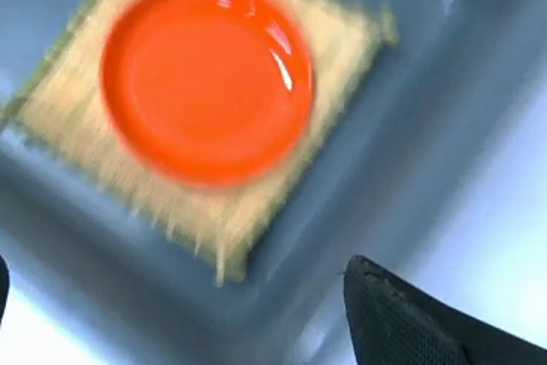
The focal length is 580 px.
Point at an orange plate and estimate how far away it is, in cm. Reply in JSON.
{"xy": [208, 88], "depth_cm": 42.4}
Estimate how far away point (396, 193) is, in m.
0.308
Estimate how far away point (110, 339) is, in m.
0.290
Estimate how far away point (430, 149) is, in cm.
30.3
